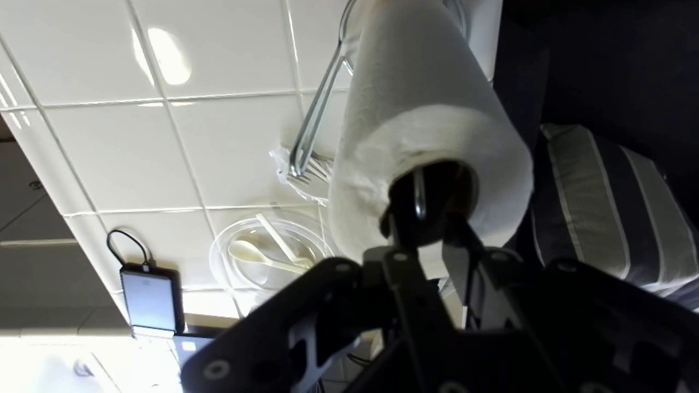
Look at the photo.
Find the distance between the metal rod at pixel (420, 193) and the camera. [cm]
16.8cm

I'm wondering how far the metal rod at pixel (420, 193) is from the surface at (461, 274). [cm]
3.9cm

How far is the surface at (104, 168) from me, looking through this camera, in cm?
50.6cm

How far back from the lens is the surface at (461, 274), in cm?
14.4cm

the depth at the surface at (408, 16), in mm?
242mm

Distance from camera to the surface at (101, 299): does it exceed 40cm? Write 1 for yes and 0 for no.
1

